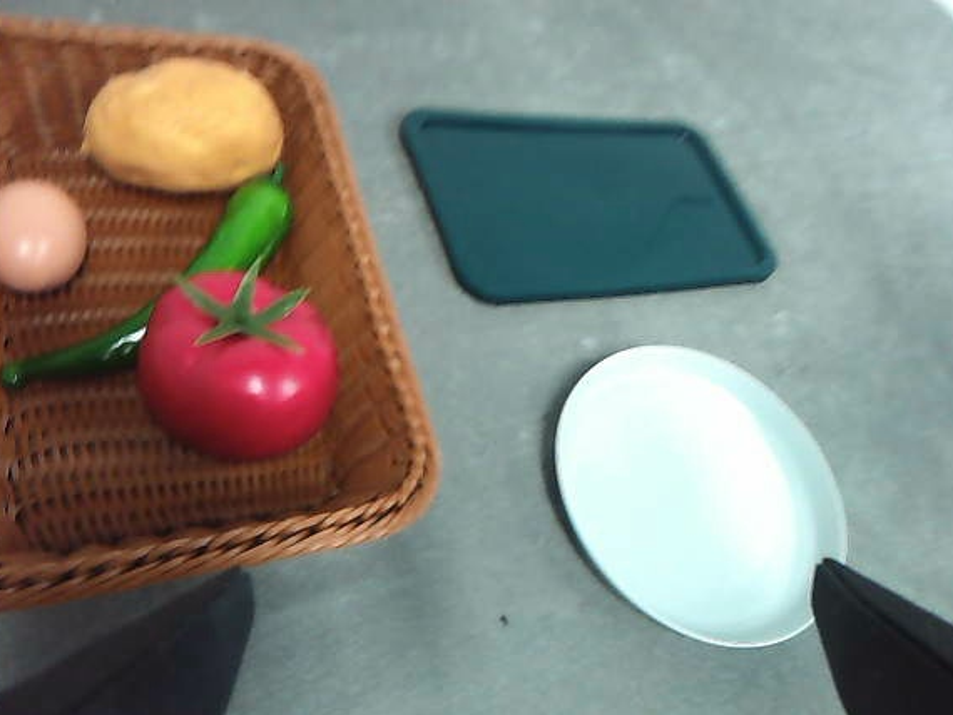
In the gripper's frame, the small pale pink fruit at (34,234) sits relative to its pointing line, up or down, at 2 centimetres up.
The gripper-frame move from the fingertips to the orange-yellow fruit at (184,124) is 17 centimetres left, 7 centimetres up and 29 centimetres forward.
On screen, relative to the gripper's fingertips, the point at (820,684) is lower.
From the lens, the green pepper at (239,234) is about 38 centimetres away.
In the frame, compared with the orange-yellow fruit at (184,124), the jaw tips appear lower.
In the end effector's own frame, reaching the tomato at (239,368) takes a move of 12 centimetres left, 2 centimetres down and 18 centimetres forward.
